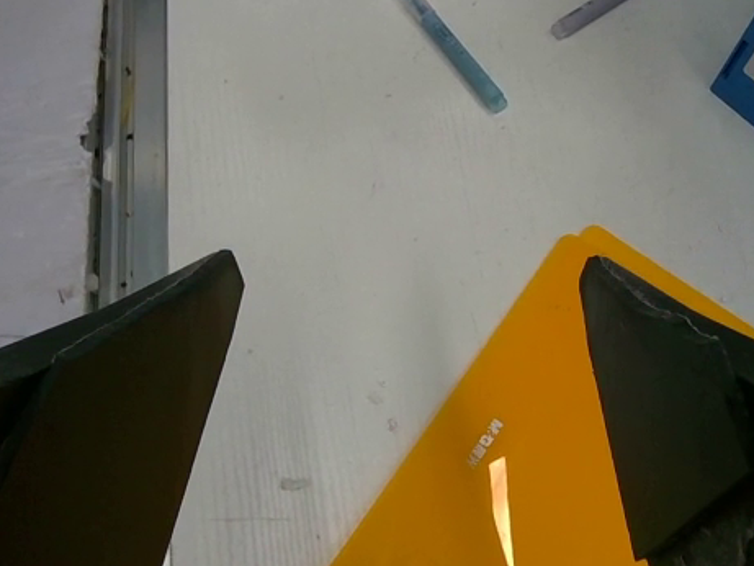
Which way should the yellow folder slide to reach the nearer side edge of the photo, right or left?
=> Right
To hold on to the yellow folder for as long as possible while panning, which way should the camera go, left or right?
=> Right
